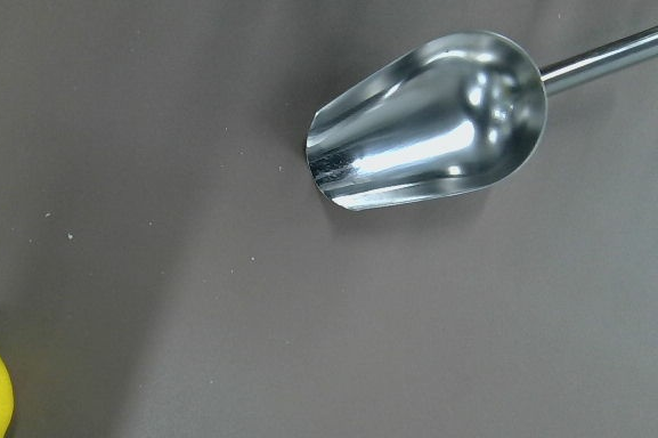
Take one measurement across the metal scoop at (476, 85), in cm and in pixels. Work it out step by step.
Real size ~ 9.2 cm
Endpoints: (451, 35), (517, 168)
Apparent size = sqrt((517 - 451)**2 + (168 - 35)**2) = 148 px
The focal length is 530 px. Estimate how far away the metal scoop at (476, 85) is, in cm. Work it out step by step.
Depth = focal length * real size / apparent size = 530 * 9.2 / 148 = 32.9 cm
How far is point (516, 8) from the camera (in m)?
0.358
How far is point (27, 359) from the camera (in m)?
0.337
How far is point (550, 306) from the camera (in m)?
0.368
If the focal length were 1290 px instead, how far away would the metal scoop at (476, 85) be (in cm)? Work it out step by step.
Depth = focal length * real size / apparent size = 1290 * 9.2 / 148 = 80.2 cm
